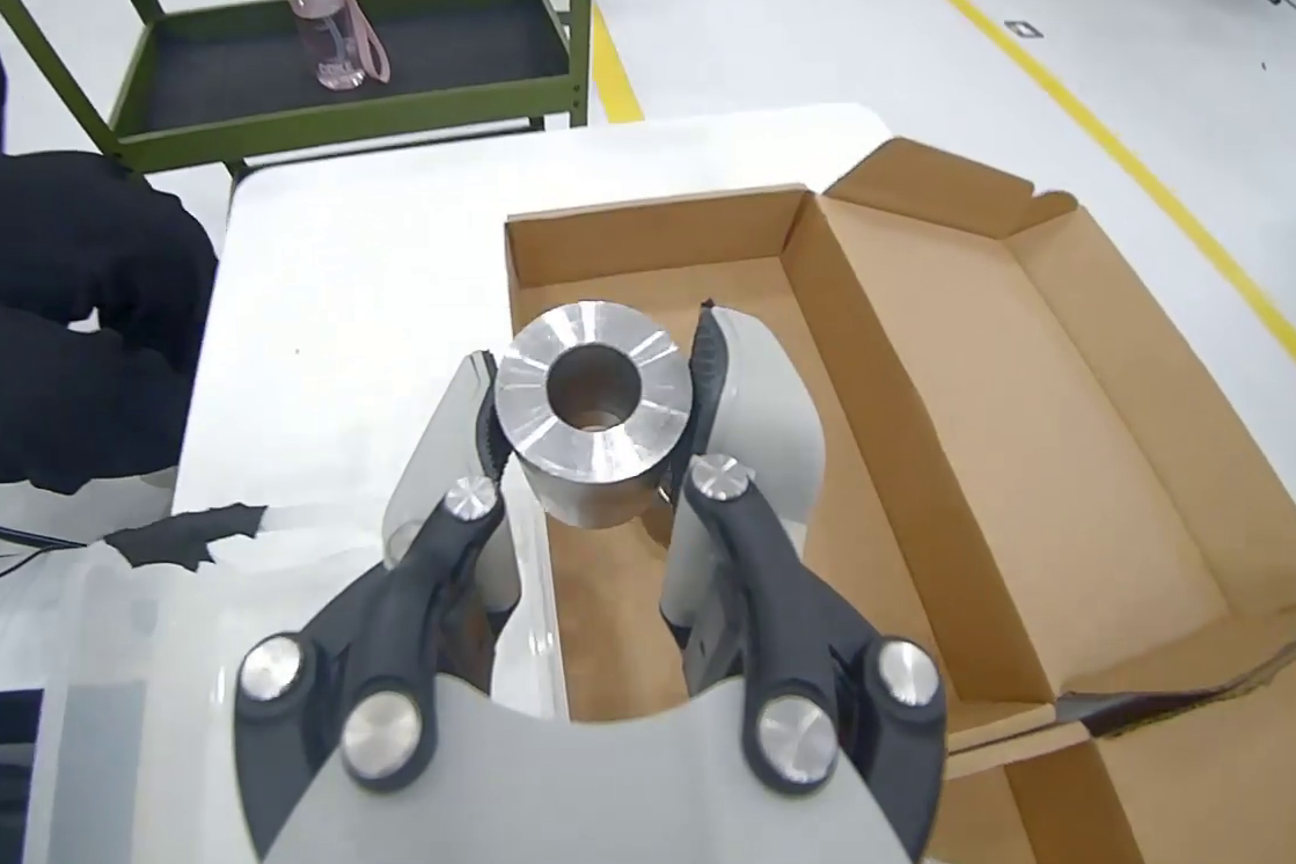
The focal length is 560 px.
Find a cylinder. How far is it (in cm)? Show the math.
Location: (590, 468)
Opposite edges: (514, 452), (687, 366)
Size in pixels = sqrt((687 - 514)**2 + (452 - 366)**2) = 193 px
Actual size ~ 3.9 cm
Distance = focal length * actual size / size in pixels = 560 * 3.9 / 193 = 11.3 cm
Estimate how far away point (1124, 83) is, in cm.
164.8
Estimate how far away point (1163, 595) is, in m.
0.276
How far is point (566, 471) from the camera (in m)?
0.105
